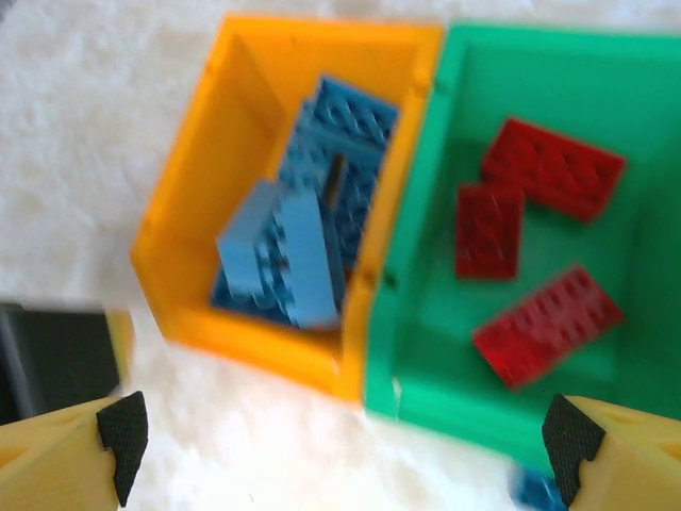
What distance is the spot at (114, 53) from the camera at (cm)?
roughly 35.5 centimetres
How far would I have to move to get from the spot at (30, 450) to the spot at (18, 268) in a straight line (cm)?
roughly 32.1 centimetres
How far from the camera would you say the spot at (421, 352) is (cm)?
roughly 22.7 centimetres
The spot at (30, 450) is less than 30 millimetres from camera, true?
no
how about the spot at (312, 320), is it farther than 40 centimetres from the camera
no
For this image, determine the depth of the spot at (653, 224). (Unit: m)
roughly 0.195 metres
